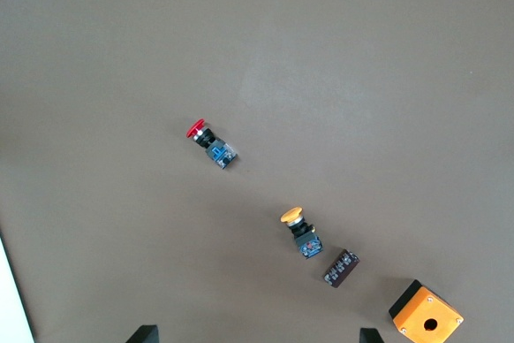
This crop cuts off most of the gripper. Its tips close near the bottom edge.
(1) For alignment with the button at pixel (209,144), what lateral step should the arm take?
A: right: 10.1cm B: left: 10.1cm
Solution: B
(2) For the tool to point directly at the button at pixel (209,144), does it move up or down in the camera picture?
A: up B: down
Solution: A
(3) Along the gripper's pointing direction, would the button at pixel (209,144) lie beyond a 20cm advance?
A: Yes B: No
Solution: A
